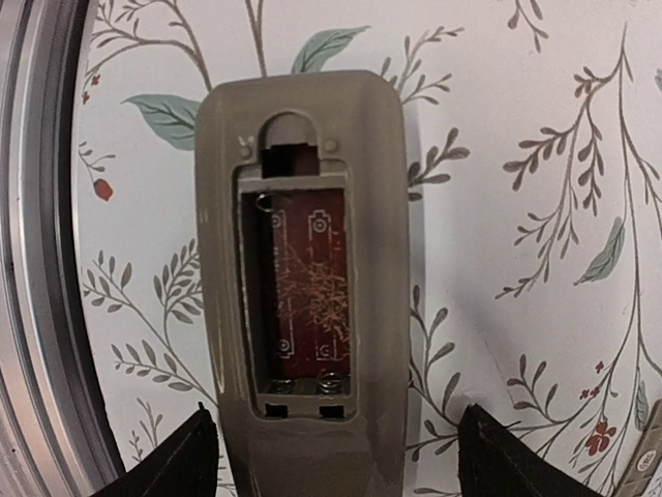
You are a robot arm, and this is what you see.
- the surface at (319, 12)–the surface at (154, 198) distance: 7.2 cm
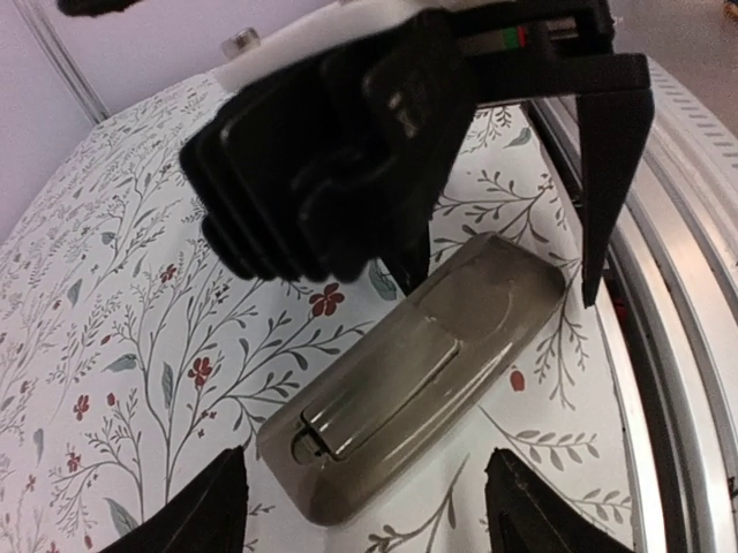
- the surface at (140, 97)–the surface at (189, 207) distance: 56.5 cm
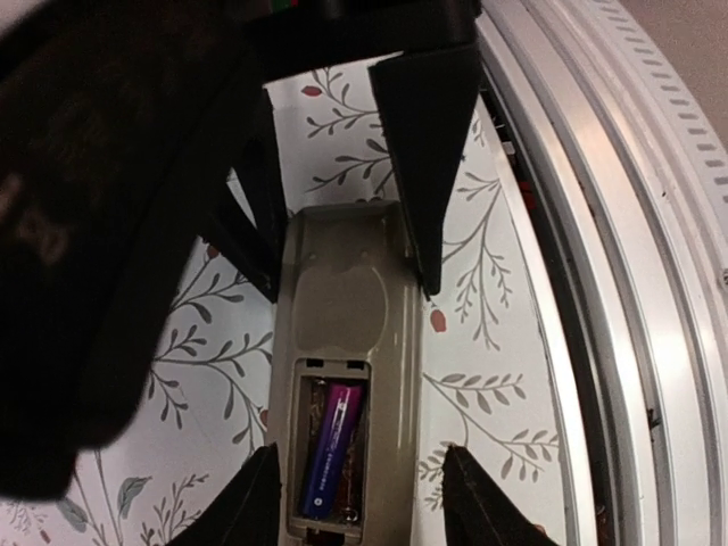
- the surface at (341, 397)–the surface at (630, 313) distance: 12.0 cm
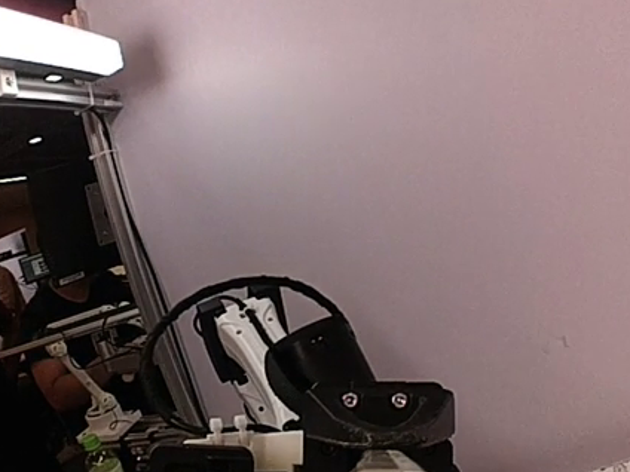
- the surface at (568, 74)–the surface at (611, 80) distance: 6.5 cm
